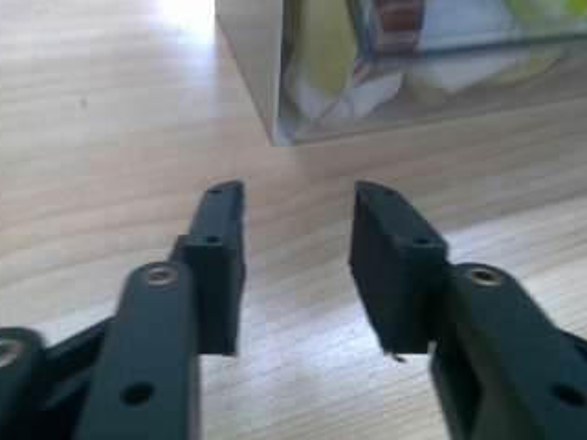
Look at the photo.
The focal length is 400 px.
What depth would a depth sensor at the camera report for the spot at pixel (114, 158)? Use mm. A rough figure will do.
Estimated at 181mm.
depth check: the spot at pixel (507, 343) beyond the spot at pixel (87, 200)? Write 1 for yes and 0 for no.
0
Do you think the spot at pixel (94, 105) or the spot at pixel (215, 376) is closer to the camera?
The spot at pixel (215, 376), I think.
